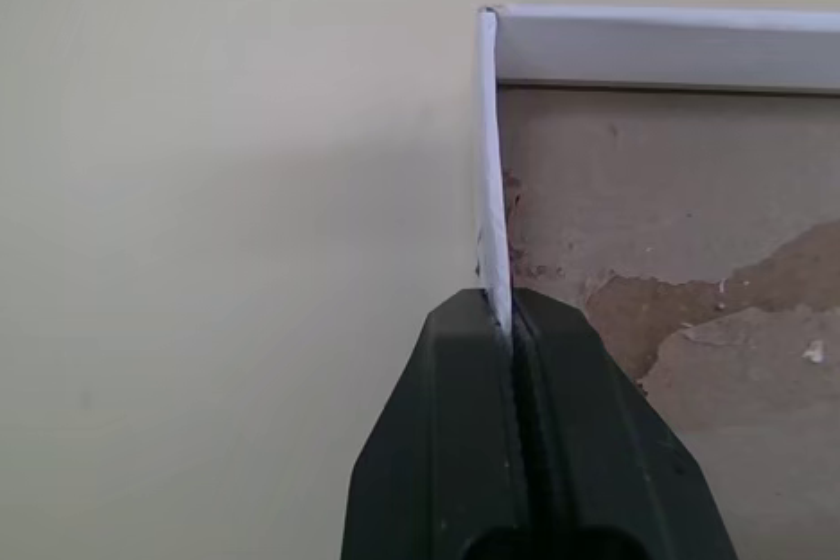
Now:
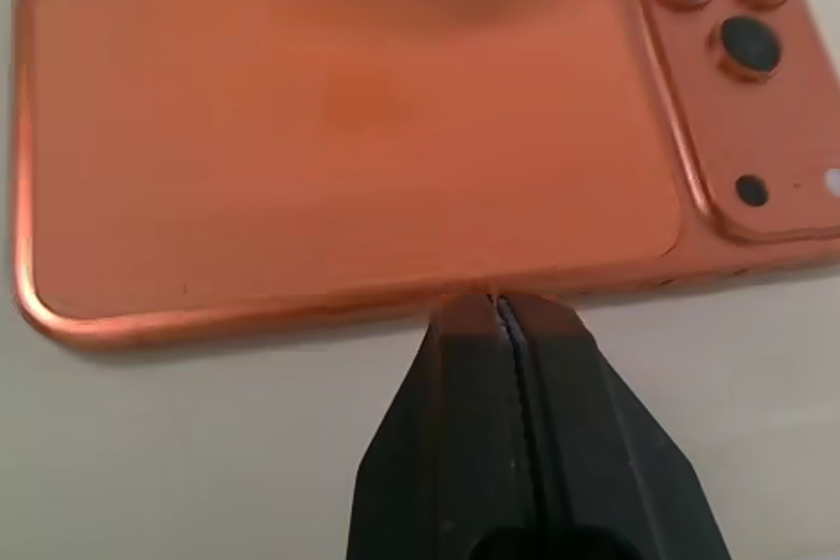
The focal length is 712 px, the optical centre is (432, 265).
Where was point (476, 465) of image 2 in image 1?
on the gripper
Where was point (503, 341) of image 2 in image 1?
on the gripper
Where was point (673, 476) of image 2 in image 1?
on the gripper
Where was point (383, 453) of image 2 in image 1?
on the gripper
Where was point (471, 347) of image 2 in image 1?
on the gripper
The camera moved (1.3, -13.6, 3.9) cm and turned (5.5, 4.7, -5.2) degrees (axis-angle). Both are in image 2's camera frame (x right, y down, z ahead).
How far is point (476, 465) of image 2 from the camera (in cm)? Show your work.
Same point in image 1: it moves with the camera, so can't triangulate
Estimated depth ≈ 6.1 cm
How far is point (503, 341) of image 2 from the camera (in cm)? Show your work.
Same point in image 1: it moves with the camera, so can't triangulate
Estimated depth ≈ 7.6 cm
